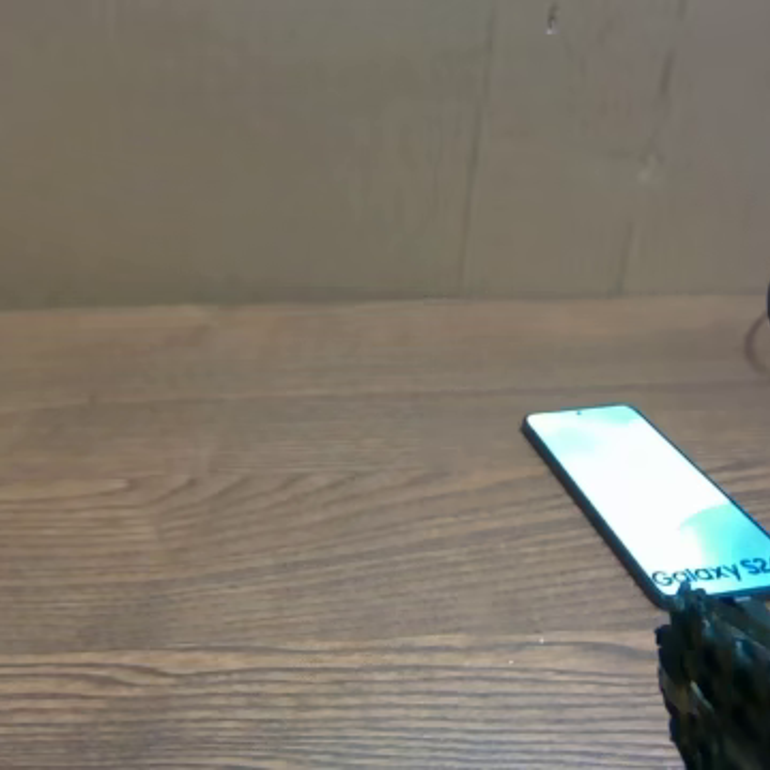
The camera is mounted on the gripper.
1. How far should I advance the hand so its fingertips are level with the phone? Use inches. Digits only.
8.2
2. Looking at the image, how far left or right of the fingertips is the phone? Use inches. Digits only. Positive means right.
7.7
